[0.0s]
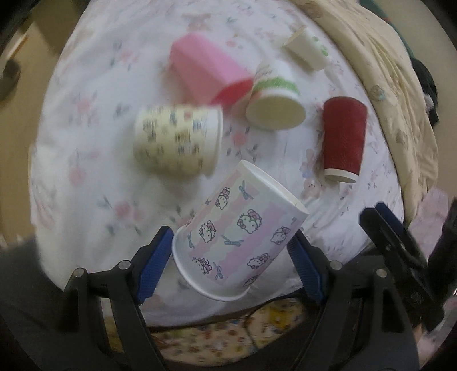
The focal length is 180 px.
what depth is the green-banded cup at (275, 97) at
16.3 cm
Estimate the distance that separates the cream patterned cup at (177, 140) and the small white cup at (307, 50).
28.7 cm
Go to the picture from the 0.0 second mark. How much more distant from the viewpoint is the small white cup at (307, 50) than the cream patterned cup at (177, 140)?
9.5 cm
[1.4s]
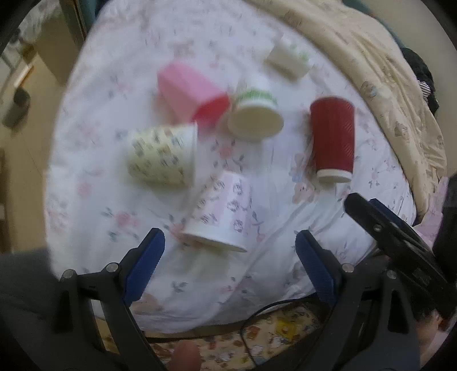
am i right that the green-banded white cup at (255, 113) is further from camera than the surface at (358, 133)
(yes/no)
no
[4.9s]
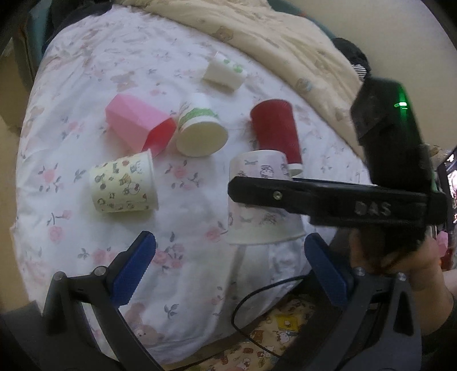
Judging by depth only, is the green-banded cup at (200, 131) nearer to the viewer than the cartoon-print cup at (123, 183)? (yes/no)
no
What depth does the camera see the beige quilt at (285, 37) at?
51.9 cm
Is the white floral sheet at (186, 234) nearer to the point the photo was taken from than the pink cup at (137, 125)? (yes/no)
no
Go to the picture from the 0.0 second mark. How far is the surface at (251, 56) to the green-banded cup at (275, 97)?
12.5 cm
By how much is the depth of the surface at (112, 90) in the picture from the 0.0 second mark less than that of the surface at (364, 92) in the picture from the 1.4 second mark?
16.1 cm
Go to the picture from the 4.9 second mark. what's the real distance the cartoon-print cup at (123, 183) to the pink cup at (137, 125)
7.2 cm
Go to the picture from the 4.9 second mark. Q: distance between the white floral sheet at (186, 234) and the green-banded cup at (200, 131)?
13.1 cm
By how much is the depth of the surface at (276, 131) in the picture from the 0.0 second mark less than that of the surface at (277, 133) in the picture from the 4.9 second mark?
4.2 cm
